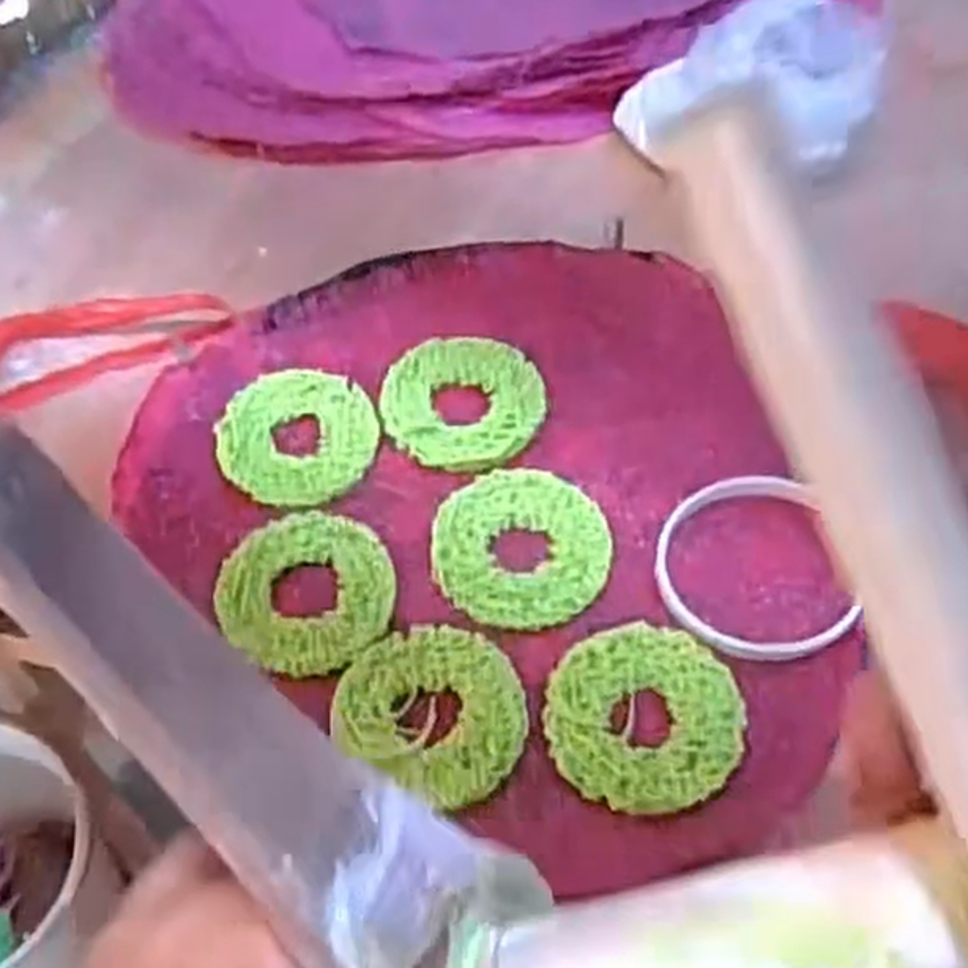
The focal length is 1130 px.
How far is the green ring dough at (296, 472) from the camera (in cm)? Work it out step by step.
Edges: (214, 437), (381, 437)
Physical size ≈ 8.3 cm
Size in the image = 381 − 214 = 167 px
Depth = focal length × physical size / size in the image = 1130 × 8.3 / 167 = 56.2 cm
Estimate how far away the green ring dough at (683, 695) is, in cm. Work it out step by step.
Edges: (541, 718), (746, 718)
Physical size ≈ 8.3 cm
Size in the image = 746 − 541 = 205 px
Depth = focal length × physical size / size in the image = 1130 × 8.3 / 205 = 45.8 cm
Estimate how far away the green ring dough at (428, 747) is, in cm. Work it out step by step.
Edges: (357, 658), (520, 759)
Physical size ≈ 8.0 cm
Size in the image = √((520 − 357)² + (759 − 658)²) = 192 px
Depth = focal length × physical size / size in the image = 1130 × 8.0 / 192 = 47.1 cm
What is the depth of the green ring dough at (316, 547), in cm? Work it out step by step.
Edges: (212, 593), (396, 593)
Physical size ≈ 8.3 cm
Size in the image = 396 − 212 = 184 px
Depth = focal length × physical size / size in the image = 1130 × 8.3 / 184 = 51.0 cm
